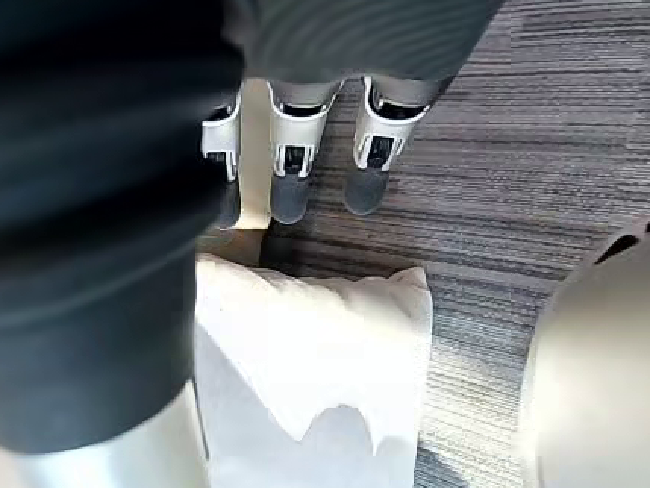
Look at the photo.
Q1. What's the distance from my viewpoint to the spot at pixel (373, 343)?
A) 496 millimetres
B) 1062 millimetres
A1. A)

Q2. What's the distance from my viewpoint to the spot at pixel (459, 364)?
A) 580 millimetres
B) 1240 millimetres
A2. A)

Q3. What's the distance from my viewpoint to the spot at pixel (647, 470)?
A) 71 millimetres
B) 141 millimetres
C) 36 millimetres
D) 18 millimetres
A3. B)

